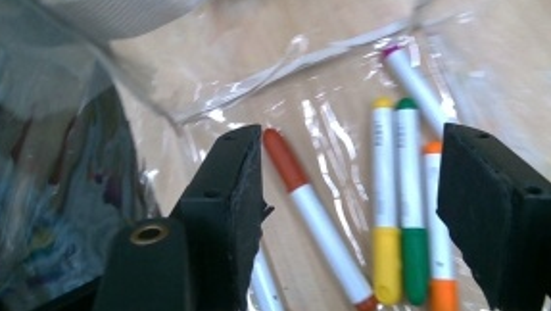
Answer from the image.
Of the point at <313, 187> and the point at <37, 227>, which lies nearer to the camera? The point at <313, 187>.
Determine whether the point at <421, 73> is located at a distance greater than 10cm from the camera. Yes.
In three-dimensional space, how far apart are the point at <421, 73> and the point at <273, 75> in cm? Approx. 10.9cm.
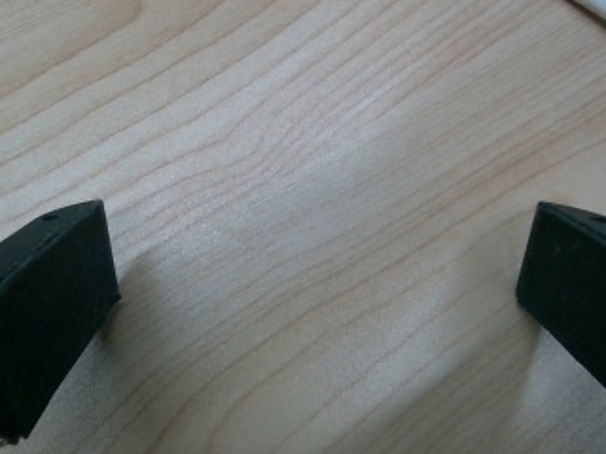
Of the point at <440, 375> and the point at <50, 328>, which lies nearer to the camera? The point at <50, 328>.
Determine whether the point at <463, 379> is located at a distance greater than 3.9cm from the camera. Yes.
In three-dimensional space, how far apart are the point at <544, 358> and the point at <457, 396> in cm? Approx. 2.2cm.
